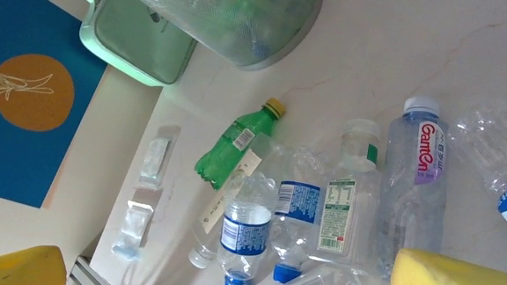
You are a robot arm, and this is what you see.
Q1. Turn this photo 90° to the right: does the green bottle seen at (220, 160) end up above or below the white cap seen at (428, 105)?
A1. above

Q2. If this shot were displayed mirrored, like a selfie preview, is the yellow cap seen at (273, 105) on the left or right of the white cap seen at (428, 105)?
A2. right

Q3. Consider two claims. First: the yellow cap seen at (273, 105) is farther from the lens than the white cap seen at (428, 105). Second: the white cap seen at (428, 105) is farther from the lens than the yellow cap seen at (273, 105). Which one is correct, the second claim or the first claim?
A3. the first claim

